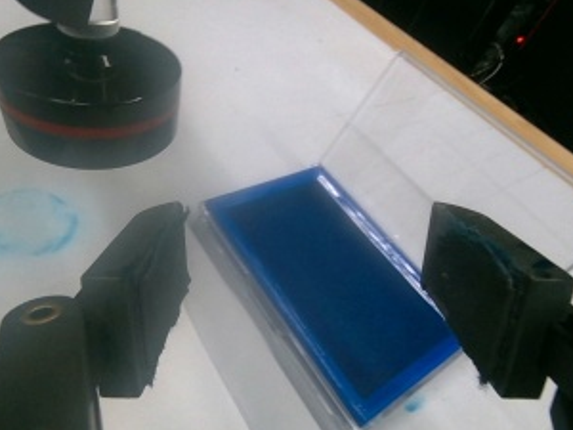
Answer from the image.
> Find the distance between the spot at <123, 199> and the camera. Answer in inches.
9.1 in
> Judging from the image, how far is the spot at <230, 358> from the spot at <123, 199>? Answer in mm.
109 mm
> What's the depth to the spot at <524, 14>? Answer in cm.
164.1 cm
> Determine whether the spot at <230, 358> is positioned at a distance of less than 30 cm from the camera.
yes
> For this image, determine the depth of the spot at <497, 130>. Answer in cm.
24.0 cm
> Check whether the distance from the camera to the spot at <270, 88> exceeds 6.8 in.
yes
